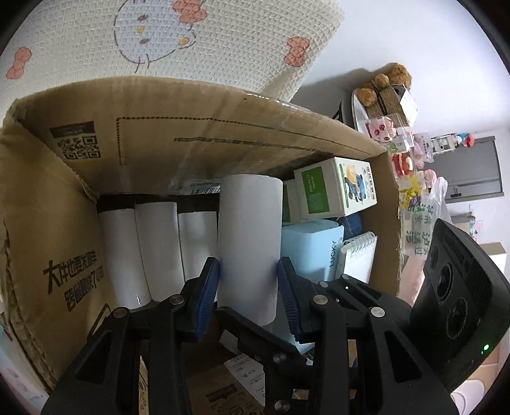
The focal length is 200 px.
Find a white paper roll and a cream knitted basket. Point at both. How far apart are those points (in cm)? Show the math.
White paper roll: pixel (250, 243), depth: about 11.0 cm
Cream knitted basket: pixel (198, 48), depth: about 18.8 cm
Gap across the image: about 24.8 cm
Depth gap = 18.8 - 11.0 = 7.8 cm
Total distance = sqrt(gap across the image^2 + depth gap^2) = sqrt(24.8^2 + 7.8^2) = 26.0 cm
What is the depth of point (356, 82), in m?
0.509
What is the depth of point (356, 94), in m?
0.496
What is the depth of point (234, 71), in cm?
25.1
